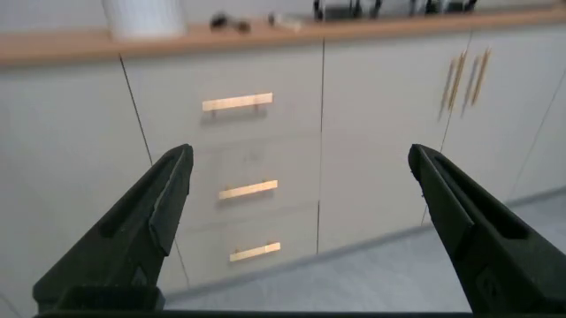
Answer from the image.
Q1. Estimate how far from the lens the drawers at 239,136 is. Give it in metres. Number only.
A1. 0.683

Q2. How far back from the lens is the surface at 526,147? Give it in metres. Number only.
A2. 1.066

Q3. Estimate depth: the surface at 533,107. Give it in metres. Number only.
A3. 0.964

